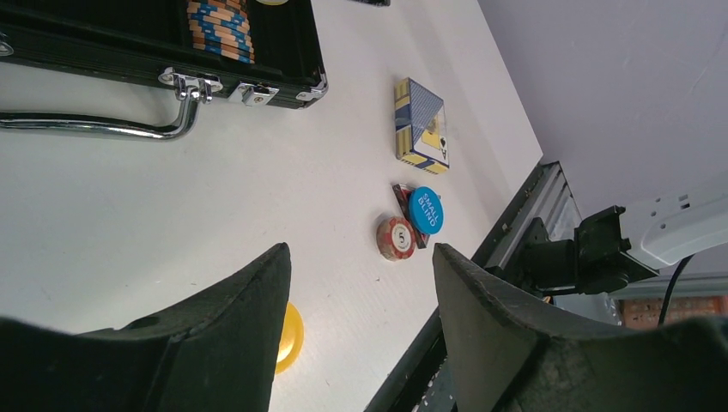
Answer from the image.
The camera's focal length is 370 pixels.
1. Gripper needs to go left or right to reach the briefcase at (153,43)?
Relative to the gripper, the briefcase at (153,43) is on the left.
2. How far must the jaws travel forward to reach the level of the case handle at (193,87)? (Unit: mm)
The fingertips would draw even with the case handle at (193,87) after a forward move of 109 mm.
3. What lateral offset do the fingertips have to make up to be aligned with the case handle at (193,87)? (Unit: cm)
The side-to-side move that centers the gripper on the case handle at (193,87) is 9.9 cm left.
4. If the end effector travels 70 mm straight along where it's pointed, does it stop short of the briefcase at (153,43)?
yep
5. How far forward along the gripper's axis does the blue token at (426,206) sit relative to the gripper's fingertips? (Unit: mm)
Measured along the approach axis, the fingertips are short of the blue token at (426,206) by 159 mm.
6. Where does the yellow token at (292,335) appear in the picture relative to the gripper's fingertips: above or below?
In the picture, the yellow token at (292,335) is below the gripper's fingertips.
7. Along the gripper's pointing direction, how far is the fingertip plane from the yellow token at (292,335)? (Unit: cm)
Moving straight along its axis, the tool tip reaches the level of the yellow token at (292,335) after 1.2 cm.
